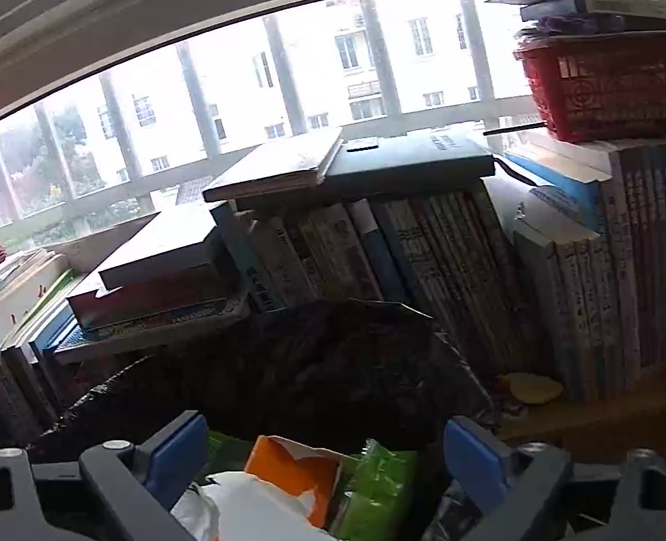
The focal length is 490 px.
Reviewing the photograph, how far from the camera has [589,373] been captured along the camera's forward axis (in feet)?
1.268

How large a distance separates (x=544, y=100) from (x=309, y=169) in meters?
0.214

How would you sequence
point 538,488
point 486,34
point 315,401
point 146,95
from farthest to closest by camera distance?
point 146,95 → point 486,34 → point 315,401 → point 538,488

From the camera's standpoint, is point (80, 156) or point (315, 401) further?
point (80, 156)

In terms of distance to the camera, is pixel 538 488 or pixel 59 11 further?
pixel 59 11

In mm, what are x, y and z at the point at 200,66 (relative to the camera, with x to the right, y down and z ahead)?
(-160, -249, 551)

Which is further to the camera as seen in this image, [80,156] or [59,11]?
[80,156]

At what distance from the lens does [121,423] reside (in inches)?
13.33

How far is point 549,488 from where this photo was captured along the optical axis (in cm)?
7.4

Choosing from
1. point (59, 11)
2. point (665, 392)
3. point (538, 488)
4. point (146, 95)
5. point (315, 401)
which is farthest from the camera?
point (146, 95)

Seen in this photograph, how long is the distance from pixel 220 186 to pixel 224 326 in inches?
4.15

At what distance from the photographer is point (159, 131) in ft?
1.934

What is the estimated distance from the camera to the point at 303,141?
0.494 meters

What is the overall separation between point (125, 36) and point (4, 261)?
1.084ft

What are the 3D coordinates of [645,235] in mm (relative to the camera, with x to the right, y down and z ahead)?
(262, -33, 357)

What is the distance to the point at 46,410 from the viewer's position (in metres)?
0.435

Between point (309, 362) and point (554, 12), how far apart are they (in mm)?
328

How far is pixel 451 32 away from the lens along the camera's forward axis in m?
0.512

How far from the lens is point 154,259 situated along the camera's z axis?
1.245ft

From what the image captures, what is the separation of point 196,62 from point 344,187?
1.005ft

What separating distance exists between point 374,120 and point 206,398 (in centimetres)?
37.3

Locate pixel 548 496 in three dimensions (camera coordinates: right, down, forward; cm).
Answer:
(3.7, 3.8, 7.2)

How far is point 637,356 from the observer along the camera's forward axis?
0.393 meters
